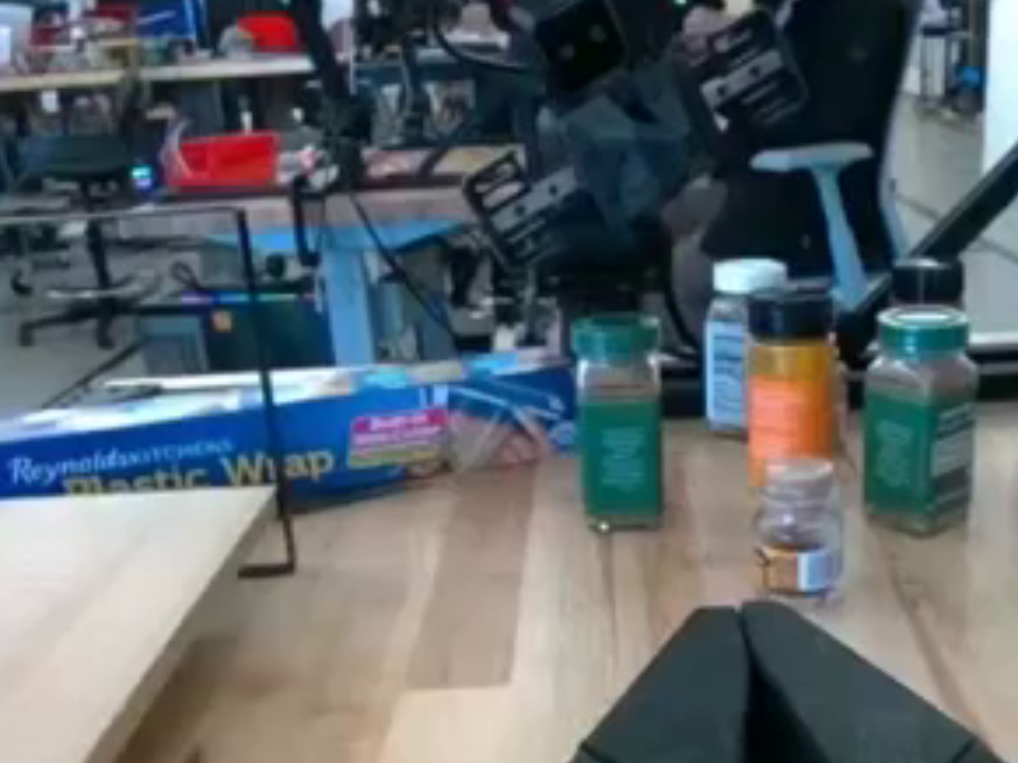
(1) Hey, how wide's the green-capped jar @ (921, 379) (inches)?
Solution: About 2.1in across.
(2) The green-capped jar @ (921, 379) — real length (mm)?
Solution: Approximately 115mm.
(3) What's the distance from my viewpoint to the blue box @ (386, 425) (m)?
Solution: Maybe 0.665m.
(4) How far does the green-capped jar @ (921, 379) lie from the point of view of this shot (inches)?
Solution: Its depth is about 21.9in.
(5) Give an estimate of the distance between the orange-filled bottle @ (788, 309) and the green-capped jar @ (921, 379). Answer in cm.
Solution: Estimated: 8.1cm.
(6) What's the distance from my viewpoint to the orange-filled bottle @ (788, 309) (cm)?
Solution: Roughly 59.3cm.
